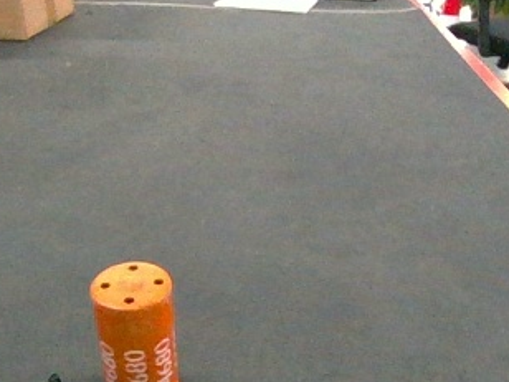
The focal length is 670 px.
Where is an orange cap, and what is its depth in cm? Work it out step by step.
Pixel: (131, 295)
Endpoints: (99, 343), (175, 331)
Apparent span = √((175 − 99)² + (343 − 331)²) = 77 px
Physical span ≈ 4.2 cm
Distance = focal length × physical span ÷ apparent span = 670 × 4.2 ÷ 77 = 36.5 cm
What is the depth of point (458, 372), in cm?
43.3
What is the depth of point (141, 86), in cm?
94.4
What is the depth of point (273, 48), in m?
1.14
